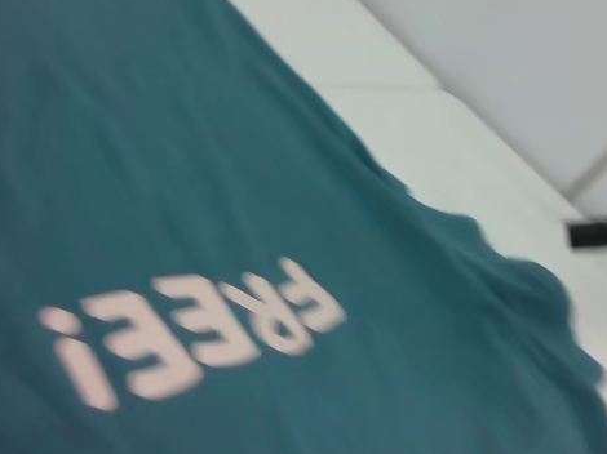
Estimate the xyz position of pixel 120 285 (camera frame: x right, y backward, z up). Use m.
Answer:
(-0.084, -0.368, -0.027)

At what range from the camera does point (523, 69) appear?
860mm

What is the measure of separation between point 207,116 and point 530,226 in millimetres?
346

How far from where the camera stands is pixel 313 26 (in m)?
0.793

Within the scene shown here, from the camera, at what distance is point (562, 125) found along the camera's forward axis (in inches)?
33.22

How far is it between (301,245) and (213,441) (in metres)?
0.170

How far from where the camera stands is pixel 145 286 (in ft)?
1.236

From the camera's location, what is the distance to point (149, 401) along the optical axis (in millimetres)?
328

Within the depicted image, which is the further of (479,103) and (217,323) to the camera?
(479,103)

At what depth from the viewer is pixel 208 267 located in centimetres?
41.3

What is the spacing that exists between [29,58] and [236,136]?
0.137m

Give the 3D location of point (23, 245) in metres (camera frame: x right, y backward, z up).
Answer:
(-0.122, -0.353, -0.008)

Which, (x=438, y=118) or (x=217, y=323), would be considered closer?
(x=217, y=323)

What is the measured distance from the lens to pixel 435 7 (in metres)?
0.910

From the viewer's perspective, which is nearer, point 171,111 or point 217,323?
point 217,323

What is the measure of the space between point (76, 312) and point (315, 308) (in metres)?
0.142

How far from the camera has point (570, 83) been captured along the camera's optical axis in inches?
32.75

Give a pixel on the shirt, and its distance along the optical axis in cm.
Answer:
(186,150), 48.4 cm
